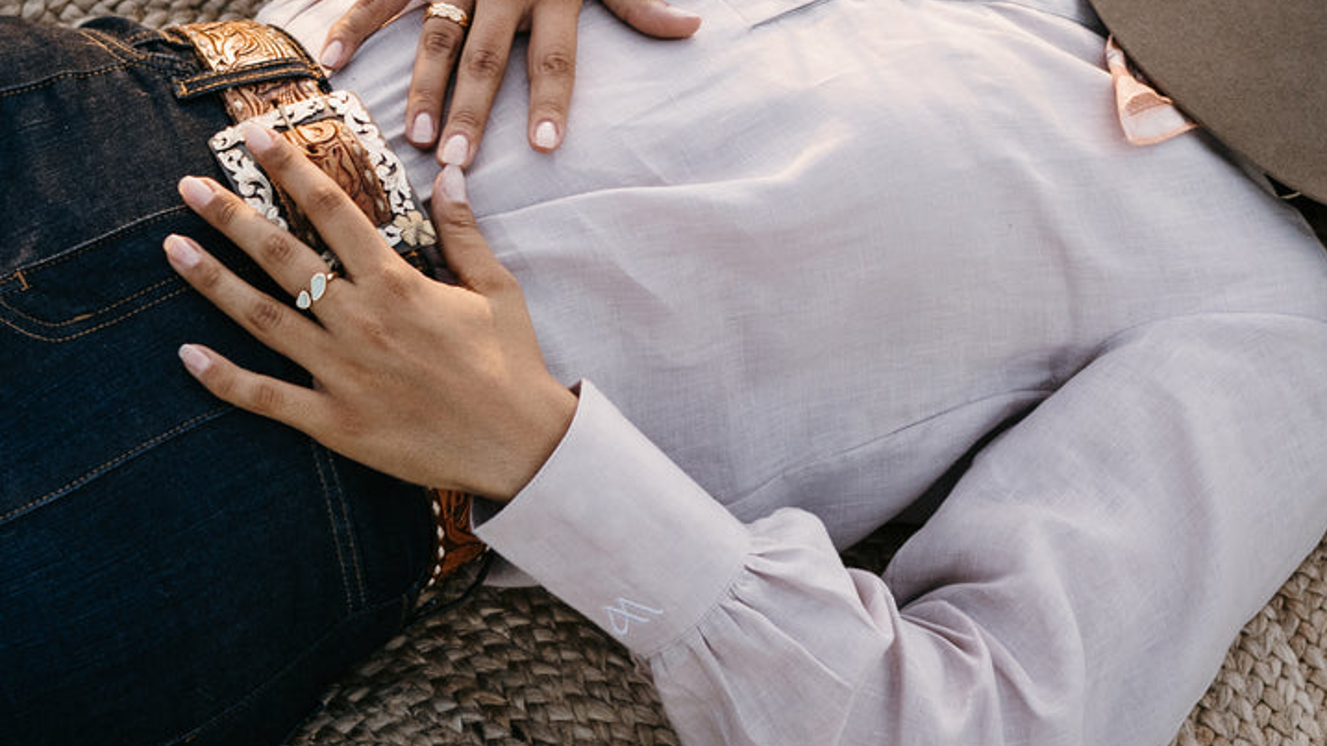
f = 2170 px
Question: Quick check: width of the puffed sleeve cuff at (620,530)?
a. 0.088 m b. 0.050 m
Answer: a

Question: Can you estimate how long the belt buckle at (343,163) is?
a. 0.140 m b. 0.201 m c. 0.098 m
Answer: c

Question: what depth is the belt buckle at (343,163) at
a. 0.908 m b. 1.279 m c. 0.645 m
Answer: a

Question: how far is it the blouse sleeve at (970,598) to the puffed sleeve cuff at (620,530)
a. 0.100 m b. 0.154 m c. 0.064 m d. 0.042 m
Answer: b

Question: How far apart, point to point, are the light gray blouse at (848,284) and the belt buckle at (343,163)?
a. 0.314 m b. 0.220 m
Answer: b

